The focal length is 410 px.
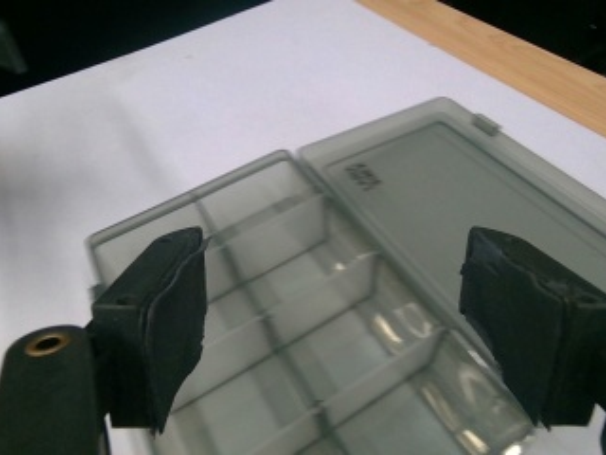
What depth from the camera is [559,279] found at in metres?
0.072

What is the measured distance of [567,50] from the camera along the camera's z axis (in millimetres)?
1219

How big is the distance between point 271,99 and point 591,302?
33.6cm

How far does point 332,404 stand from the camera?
16.4 cm

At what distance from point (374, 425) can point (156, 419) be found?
15.0 centimetres

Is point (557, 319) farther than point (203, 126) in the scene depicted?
No

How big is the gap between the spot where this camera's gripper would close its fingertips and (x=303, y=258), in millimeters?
145

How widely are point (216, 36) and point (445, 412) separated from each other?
425 mm

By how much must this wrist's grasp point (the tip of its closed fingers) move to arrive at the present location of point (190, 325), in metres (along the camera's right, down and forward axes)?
(-0.029, 0.012, -0.036)

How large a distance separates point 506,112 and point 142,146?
29.6 cm

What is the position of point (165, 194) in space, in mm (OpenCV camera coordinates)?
(-102, -25, 305)

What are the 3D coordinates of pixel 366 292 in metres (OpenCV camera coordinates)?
(0.035, 0.036, 0.229)

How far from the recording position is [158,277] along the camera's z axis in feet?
0.208

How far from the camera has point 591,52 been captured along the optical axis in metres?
1.243

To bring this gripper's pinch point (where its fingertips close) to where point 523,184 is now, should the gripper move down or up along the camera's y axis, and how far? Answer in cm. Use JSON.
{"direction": "up", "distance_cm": 3.5}

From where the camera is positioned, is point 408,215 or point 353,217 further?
point 408,215

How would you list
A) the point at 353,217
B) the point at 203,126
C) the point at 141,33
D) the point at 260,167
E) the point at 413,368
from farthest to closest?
the point at 141,33 → the point at 203,126 → the point at 260,167 → the point at 353,217 → the point at 413,368

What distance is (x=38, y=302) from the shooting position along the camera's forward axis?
25.4cm

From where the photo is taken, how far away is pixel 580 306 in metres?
0.064

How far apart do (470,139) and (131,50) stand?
422 mm

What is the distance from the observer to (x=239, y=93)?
0.378 metres

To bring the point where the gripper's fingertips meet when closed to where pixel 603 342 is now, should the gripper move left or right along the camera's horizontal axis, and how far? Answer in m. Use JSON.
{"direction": "right", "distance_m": 0.040}

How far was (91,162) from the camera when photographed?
336 millimetres

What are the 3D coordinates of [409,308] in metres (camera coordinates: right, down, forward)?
(0.059, 0.044, 0.227)

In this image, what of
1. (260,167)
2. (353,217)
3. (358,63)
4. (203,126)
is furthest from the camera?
(358,63)

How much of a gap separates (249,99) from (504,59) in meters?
0.252

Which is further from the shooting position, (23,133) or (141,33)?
(141,33)
